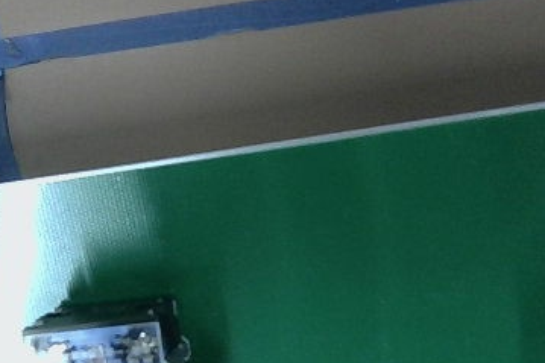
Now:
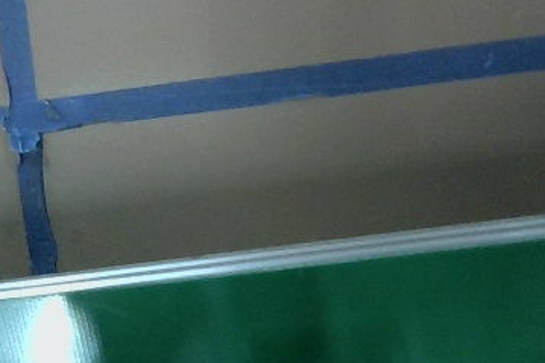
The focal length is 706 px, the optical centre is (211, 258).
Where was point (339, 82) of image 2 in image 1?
[267, 17]
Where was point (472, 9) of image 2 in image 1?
out of view
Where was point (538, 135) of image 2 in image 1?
[445, 62]
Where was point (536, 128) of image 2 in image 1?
[444, 55]
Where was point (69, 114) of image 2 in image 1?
[27, 51]
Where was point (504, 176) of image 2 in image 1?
[416, 100]
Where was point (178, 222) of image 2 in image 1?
[128, 147]
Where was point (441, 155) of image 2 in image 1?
[359, 82]
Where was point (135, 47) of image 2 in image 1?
out of view
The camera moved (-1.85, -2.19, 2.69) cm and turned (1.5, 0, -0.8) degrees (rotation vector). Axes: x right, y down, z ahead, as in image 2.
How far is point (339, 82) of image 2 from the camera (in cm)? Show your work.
Match in image 1: (267, 17)
Lens distortion: small
Corrected for the turn = (267, 17) rotated by (-1.5, 0, 0.8) degrees = (270, 38)
Shift in x = 270 - 339 = -69 px
Pixels from centre = 270 - 211 = 59 px
Depth = (focal length * move right - pixels from centre * move ahead) / shift = (706 * (-1.85) - 59 * 2.69) / (-69) = (-1306.1 - 158.71) / (-69) = -1464.81 / (-69) = 21.2 cm
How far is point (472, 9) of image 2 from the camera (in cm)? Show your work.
Match in image 1: out of view, so can't triangulate
Estimated depth ~ 20.9 cm
